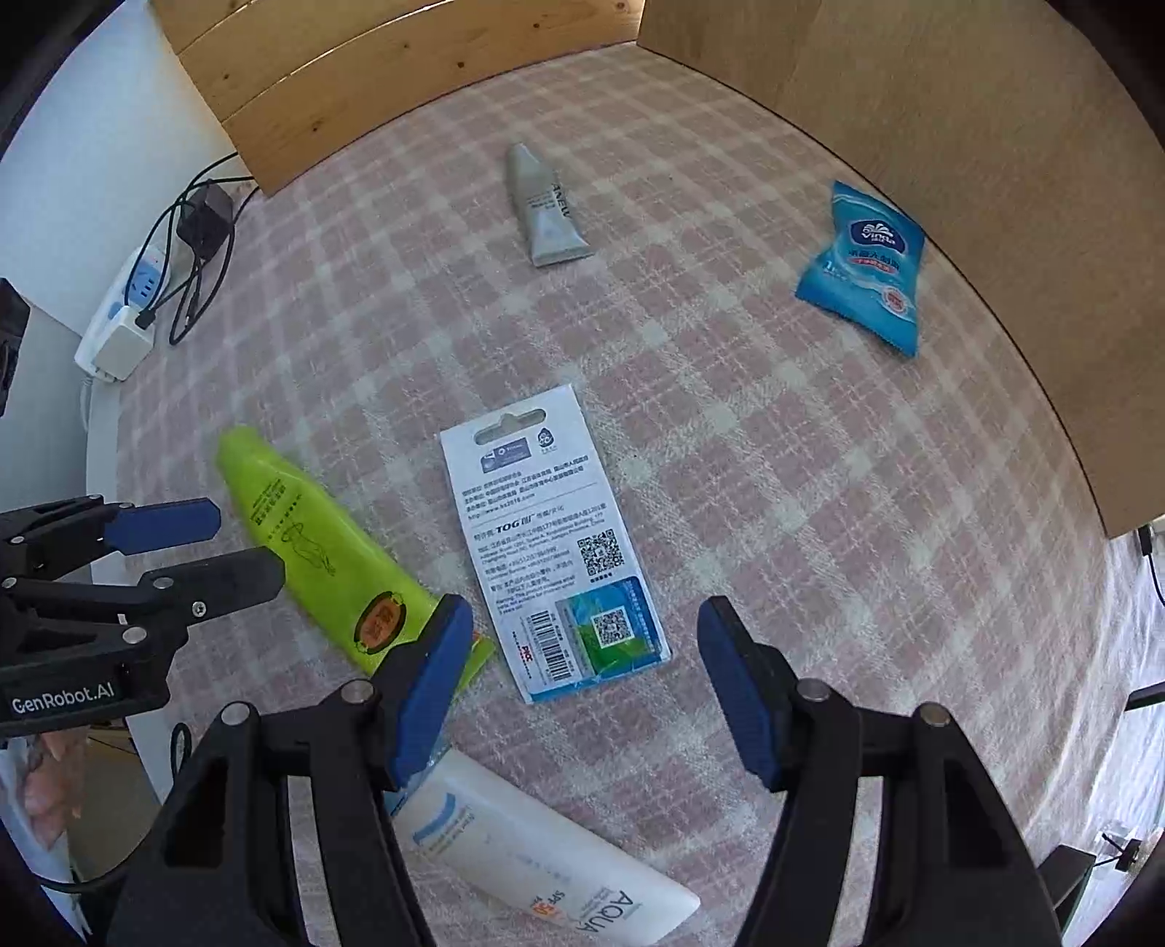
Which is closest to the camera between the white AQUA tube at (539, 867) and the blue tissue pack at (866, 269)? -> The white AQUA tube.
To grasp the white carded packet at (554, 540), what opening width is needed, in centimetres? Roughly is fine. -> 6 centimetres.
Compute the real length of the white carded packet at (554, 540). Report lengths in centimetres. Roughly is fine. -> 11 centimetres.
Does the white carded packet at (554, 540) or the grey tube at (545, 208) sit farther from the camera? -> The grey tube.
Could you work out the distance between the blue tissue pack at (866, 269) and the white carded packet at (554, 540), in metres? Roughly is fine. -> 0.20 metres.
